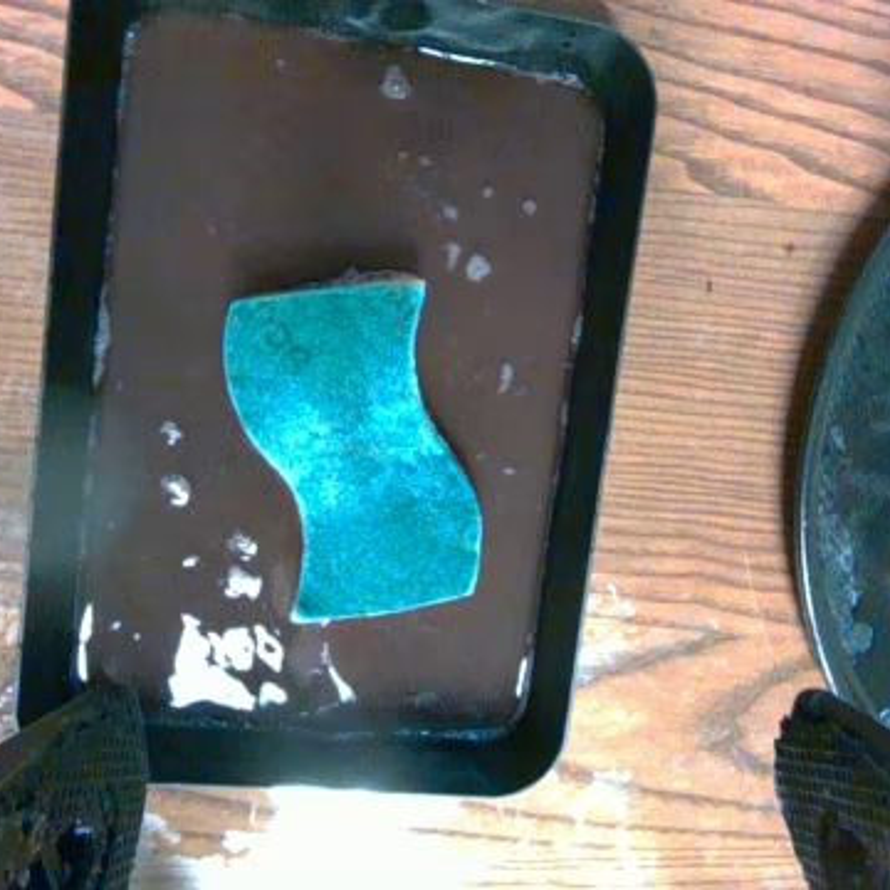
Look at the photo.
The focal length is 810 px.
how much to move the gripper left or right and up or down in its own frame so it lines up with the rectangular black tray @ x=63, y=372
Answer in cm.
left: 13.2 cm / down: 2.1 cm
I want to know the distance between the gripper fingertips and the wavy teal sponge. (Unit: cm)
19.9 cm
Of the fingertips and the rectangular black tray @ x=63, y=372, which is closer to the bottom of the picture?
the fingertips
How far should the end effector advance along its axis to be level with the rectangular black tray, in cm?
17.6 cm
